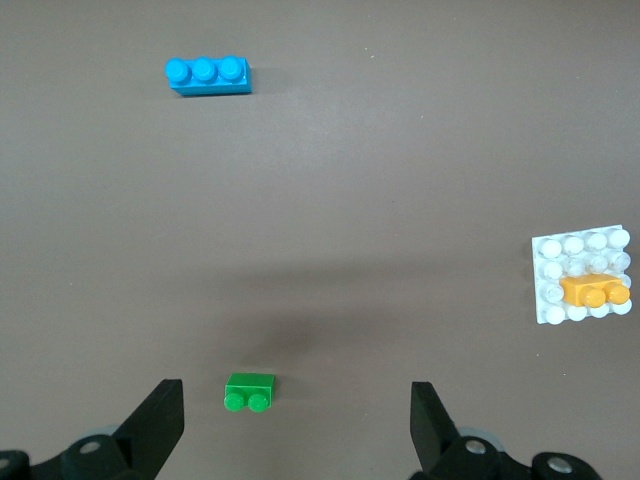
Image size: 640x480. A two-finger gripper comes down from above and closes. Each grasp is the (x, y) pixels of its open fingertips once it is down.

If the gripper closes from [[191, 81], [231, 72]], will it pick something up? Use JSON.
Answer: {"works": false, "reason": "too_narrow"}

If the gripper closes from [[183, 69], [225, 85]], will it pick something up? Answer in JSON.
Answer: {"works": false, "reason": "too_narrow"}

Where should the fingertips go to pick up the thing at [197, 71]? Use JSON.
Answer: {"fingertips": [[209, 55], [213, 98]]}

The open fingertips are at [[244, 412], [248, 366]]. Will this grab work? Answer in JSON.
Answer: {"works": true}

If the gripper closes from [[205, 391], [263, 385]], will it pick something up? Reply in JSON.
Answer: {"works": false, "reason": "finger_hits_object"}

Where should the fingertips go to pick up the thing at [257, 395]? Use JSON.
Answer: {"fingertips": [[222, 377], [277, 402]]}

